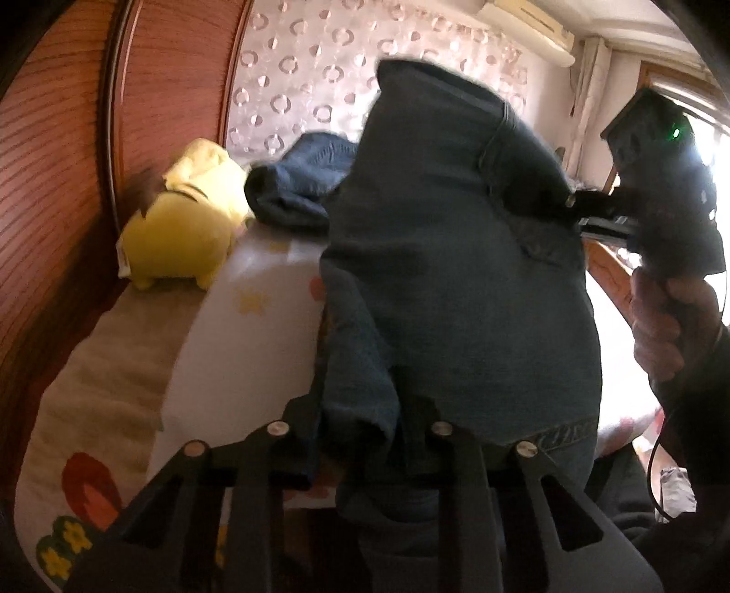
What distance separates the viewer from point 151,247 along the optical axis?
1.229 feet

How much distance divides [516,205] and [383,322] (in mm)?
113

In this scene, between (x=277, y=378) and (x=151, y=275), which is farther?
(x=151, y=275)

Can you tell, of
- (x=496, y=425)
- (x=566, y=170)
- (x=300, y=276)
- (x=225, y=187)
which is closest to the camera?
(x=496, y=425)

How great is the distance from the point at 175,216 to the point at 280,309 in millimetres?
353

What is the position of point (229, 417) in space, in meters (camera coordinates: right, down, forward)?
(-0.072, 0.062, 0.130)

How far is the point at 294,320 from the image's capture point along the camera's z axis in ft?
0.639

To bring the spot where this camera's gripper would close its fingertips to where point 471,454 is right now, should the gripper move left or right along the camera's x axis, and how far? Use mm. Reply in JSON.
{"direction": "right", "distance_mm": 30}

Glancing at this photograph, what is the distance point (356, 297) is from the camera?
4.86 inches

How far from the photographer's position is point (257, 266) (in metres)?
0.230

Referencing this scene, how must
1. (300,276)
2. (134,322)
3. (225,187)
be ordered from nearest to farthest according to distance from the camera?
(300,276), (134,322), (225,187)

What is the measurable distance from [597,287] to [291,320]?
2.132 ft

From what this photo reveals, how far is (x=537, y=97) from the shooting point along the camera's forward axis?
4.925 feet

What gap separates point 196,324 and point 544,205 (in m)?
0.244

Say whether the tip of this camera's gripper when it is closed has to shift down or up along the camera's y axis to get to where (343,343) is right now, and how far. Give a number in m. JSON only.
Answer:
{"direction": "up", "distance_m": 0.020}

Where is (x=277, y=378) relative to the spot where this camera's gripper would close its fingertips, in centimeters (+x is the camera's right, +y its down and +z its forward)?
(-5.0, 1.0, 2.6)

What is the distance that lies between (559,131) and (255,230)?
2770 millimetres

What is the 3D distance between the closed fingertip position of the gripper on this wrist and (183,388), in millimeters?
104

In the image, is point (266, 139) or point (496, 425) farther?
point (266, 139)

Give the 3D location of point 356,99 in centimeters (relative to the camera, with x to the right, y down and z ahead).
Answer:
(-4.1, -143.6, 159.8)

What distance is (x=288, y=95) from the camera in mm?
1523

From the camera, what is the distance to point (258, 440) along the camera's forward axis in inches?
2.71

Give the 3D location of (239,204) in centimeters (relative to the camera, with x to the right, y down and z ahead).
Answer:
(-28.3, -22.7, 57.2)

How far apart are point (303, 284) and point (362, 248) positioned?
0.344 feet

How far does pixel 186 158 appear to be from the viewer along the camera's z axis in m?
0.439

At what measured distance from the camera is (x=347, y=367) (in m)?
0.094

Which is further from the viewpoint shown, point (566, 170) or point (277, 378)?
point (566, 170)
